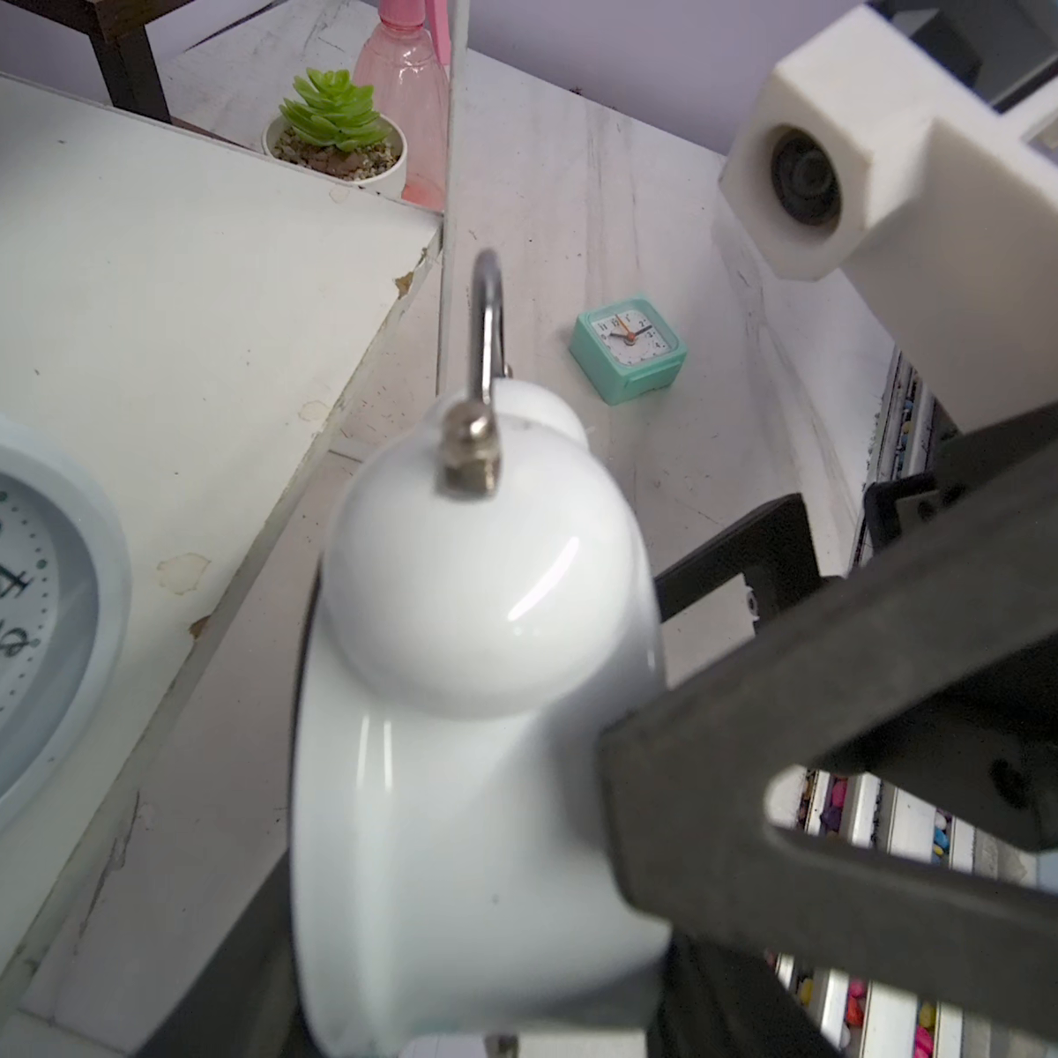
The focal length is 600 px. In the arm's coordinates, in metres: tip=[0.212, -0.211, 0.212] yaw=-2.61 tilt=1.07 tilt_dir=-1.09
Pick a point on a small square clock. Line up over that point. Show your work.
Small square clock: pixel (628, 346)
Spot straight below the gripper: (484, 883)
Gap right in the image ≈ 0.107 m
Gap up in the image ≈ 0.320 m
Image right, in the arm's axes = (cos(yaw), sin(yaw)) = (cos(-2.61), sin(-2.61)) = (-0.862, -0.507)
Image up, in the arm's axes = (-sin(yaw), cos(yaw)) = (0.507, -0.862)
Move = gap right · image right + gap up · image up = 0.107 · (-0.862, -0.507) + 0.320 · (0.507, -0.862) = (0.070, -0.330) m
Goal = tip + move = (0.212, -0.211) + (0.070, -0.330) = (0.282, -0.541) m
Length of the move = √(0.070² + (-0.330)²) = 0.337 m
Lined up before moving (within 0.02 m)? 0.337 ≥ 0.02, so no
